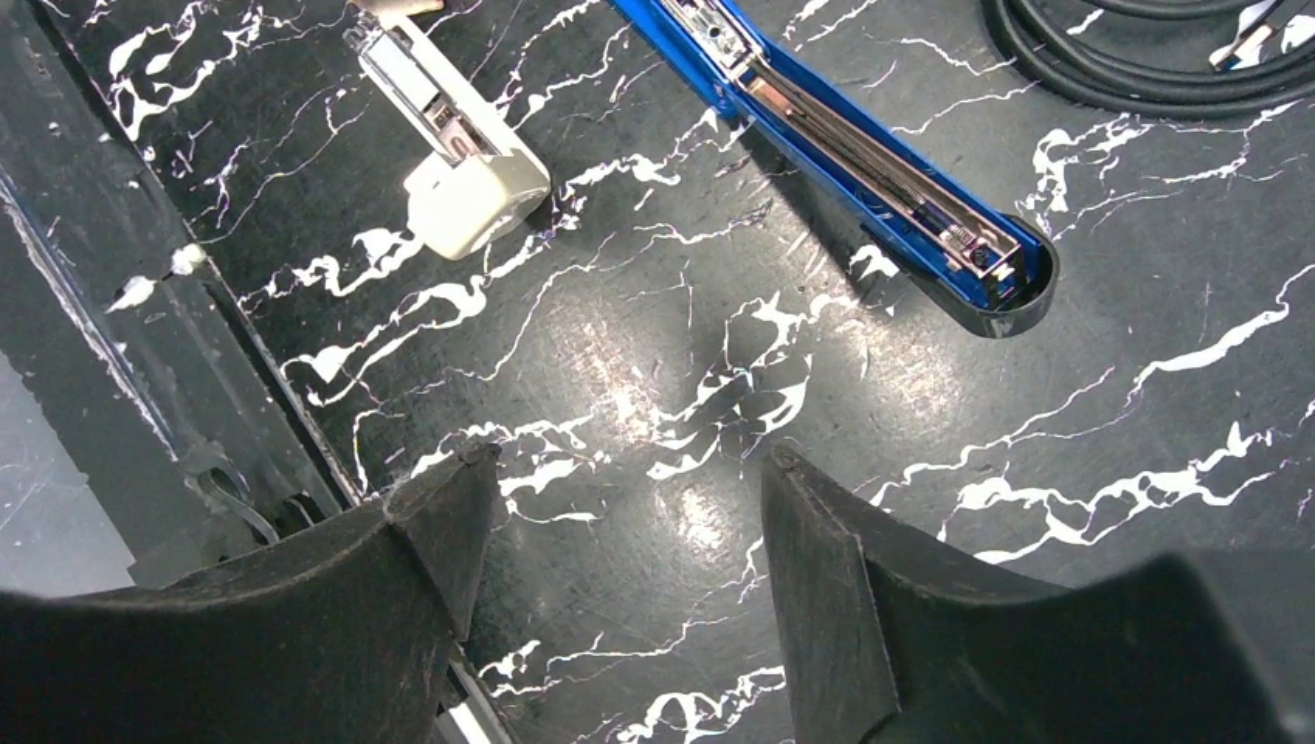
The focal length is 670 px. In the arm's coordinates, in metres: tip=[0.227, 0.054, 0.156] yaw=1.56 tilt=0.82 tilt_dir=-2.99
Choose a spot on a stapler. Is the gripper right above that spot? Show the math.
Stapler: pixel (979, 259)
Going straight down, the gripper lands at: (692, 396)
Error right in the picture ~ 0.088 m
Error up in the picture ~ 0.047 m
Picture right, in the arm's axes = (cos(yaw), sin(yaw)) = (cos(1.56), sin(1.56)) = (0.011, 1.000)
Picture up, in the arm's axes = (-sin(yaw), cos(yaw)) = (-1.000, 0.011)
Move = error right * picture right + error up * picture up = 0.088 * (0.011, 1.000) + 0.047 * (-1.000, 0.011) = (-0.046, 0.089) m
Target = tip + move = (0.227, 0.054) + (-0.046, 0.089) = (0.181, 0.143) m
Distance to move = sqrt((-0.046)**2 + 0.089**2) = 0.100 m
Lined up (within 0.02 m)? 0.100 >= 0.02, so no
